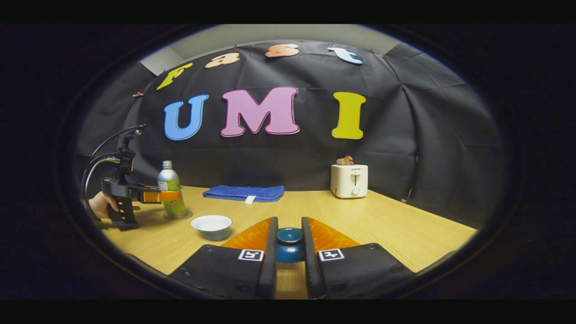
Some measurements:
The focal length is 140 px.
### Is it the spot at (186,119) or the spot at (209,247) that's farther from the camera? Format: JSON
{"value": "spot at (186,119)"}

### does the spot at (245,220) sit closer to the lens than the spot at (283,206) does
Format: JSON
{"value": true}

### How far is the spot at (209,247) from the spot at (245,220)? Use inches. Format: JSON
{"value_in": 11.0}

